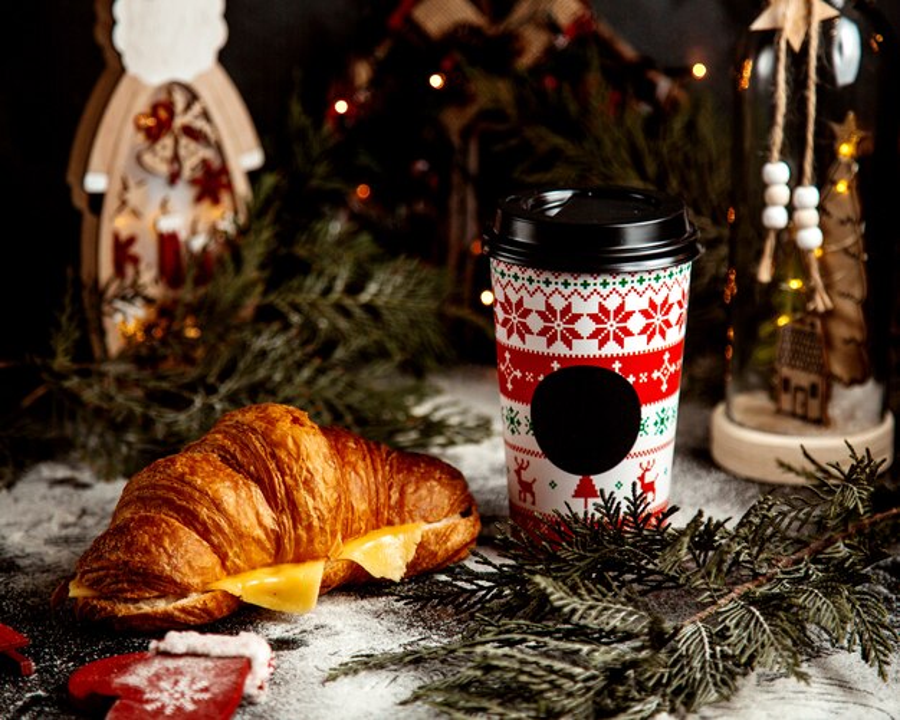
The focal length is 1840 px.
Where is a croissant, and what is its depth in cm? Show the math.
Location: (263, 516)
Opposite edges: (76, 565), (459, 473)
Span in pixels = √((459 − 76)² + (565 − 473)²) = 394 px
Real span ≈ 16.2 cm
Depth = focal length × real span ÷ span in pixels = 1840 × 16.2 ÷ 394 = 75.7 cm
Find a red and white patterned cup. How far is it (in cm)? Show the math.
Location: (588, 342)
Opposite edges: (580, 512), (597, 190)
Span in pixels = √((597 − 580)² + (512 − 190)²) = 322 px
Real span ≈ 13.8 cm
Depth = focal length × real span ÷ span in pixels = 1840 × 13.8 ÷ 322 = 78.9 cm
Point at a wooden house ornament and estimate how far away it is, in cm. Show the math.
Location: (802, 370)
Opposite edges: (800, 319), (807, 420)
Span in pixels = √((807 − 800)² + (420 − 319)²) = 101 px
Real span ≈ 5.0 cm
Depth = focal length × real span ÷ span in pixels = 1840 × 5.0 ÷ 101 = 91.1 cm
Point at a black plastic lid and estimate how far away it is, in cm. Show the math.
Location: (591, 229)
Opposite edges: (488, 232), (695, 232)
Span in pixels = 695 − 488 = 207 px
Real span ≈ 8.7 cm
Depth = focal length × real span ÷ span in pixels = 1840 × 8.7 ÷ 207 = 77.3 cm
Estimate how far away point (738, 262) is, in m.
0.92
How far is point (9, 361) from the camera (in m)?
1.01
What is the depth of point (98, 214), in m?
0.95
